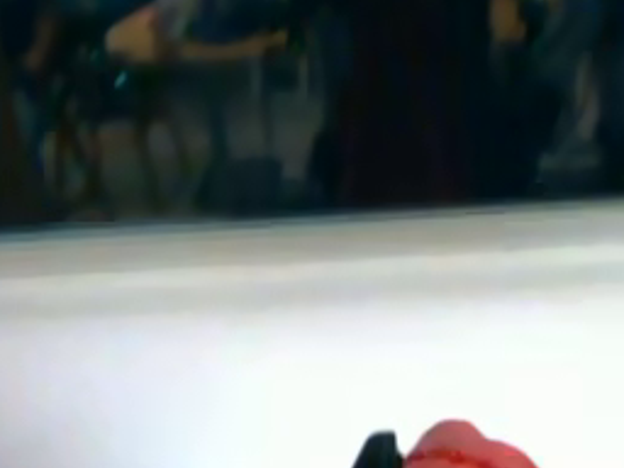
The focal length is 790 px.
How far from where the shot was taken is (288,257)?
0.494 metres

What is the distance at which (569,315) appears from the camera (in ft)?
1.591

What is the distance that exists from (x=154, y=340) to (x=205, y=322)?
0.035 meters

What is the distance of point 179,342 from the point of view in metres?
0.516

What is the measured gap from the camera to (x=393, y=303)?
0.491 m

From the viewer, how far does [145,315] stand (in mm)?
509

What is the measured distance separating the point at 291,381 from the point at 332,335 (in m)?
0.045

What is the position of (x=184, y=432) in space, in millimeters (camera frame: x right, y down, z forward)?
(-82, 131, 548)

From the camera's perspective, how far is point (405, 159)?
1.706 ft

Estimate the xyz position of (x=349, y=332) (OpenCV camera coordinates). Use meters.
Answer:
(0.025, 0.062, 0.503)

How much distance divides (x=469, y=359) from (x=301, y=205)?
15.2cm

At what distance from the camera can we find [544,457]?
0.536 metres

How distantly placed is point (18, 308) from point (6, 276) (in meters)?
0.021

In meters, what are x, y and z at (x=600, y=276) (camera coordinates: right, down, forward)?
(0.179, 0.027, 0.472)

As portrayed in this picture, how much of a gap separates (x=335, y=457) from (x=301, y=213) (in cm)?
16.7

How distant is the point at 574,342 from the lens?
1.620ft

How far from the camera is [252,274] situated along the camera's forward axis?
494 mm

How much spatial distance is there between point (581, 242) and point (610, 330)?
2.46 inches
